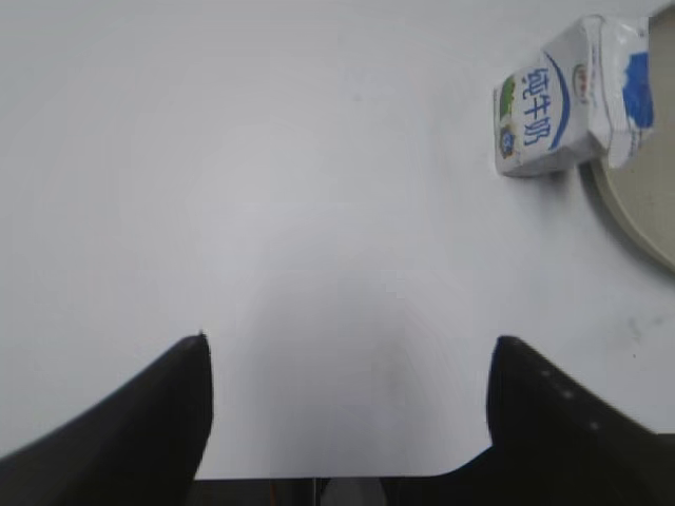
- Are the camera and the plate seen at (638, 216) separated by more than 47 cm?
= No
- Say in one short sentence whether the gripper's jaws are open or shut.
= The gripper's jaws are open.
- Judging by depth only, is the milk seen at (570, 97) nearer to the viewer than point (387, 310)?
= Yes
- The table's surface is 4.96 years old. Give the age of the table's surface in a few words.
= 4.96 years old
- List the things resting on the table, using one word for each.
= carton, plate
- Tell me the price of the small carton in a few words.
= Can't tell from the photo.
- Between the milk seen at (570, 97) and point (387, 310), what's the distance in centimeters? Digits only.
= 16.9
